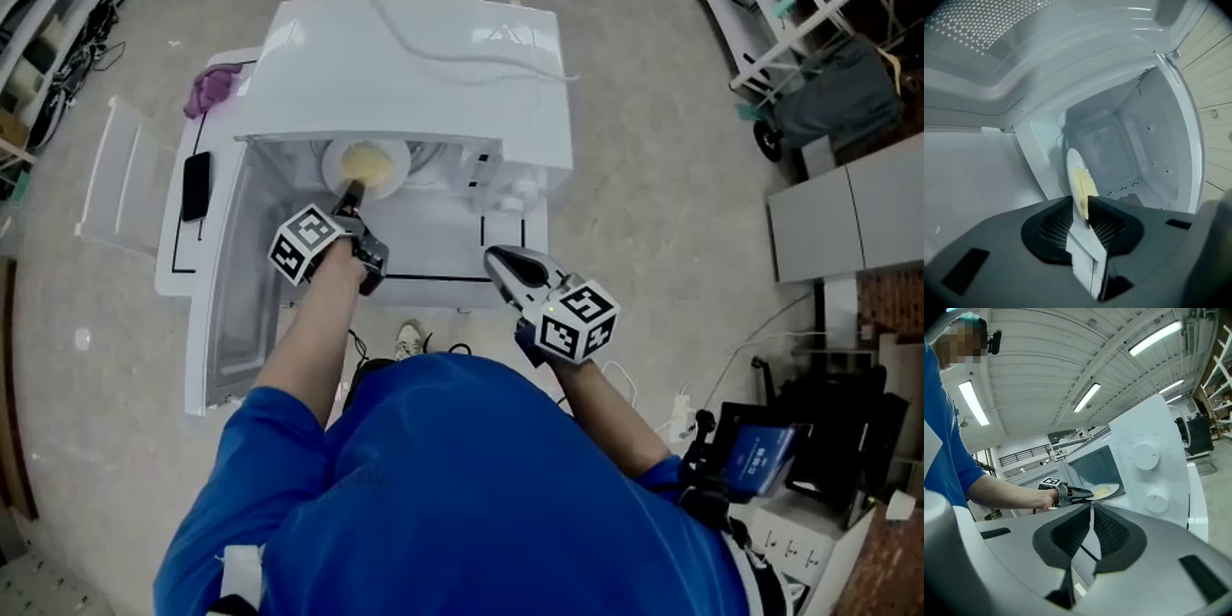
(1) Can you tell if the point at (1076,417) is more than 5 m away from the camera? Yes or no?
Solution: no
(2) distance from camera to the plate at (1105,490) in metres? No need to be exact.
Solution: 0.34 m
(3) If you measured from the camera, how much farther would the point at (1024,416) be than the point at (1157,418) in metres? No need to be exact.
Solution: 2.39 m
